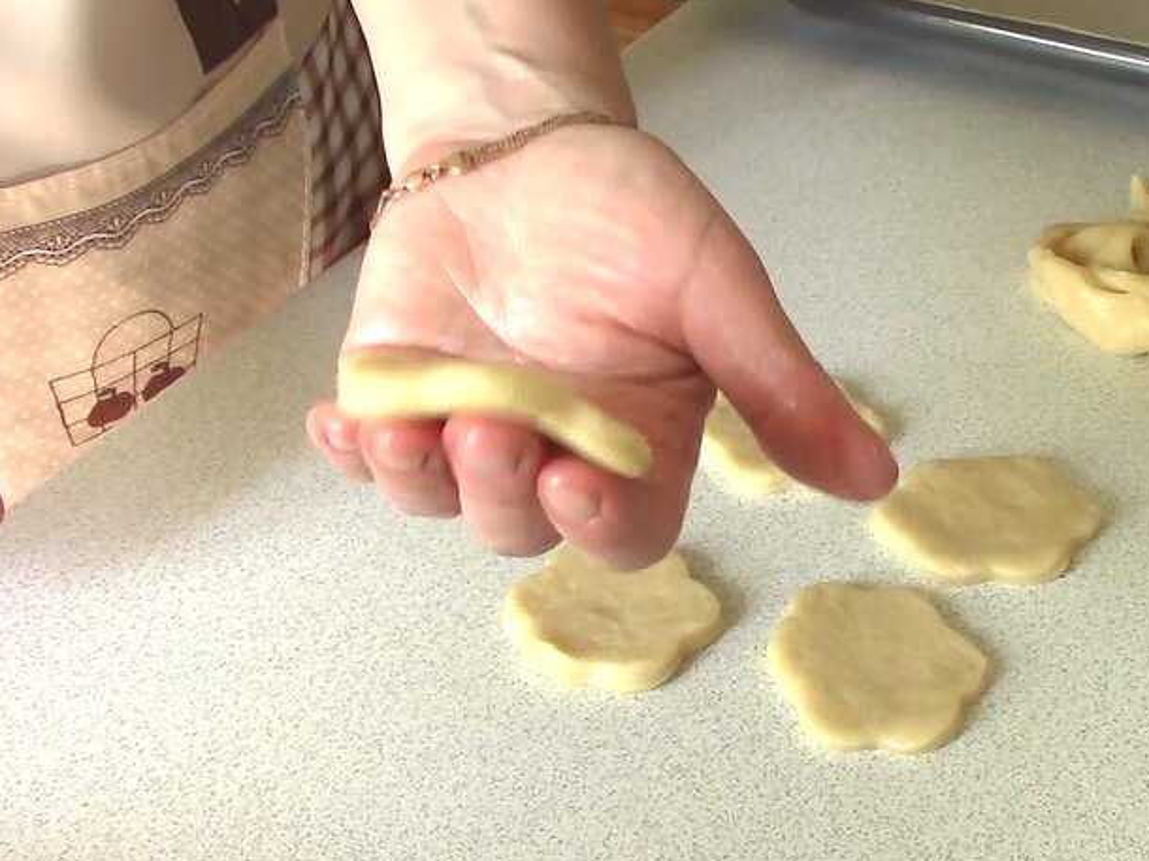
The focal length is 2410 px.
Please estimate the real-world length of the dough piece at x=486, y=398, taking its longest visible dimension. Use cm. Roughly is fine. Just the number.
6
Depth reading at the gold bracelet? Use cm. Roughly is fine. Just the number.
52
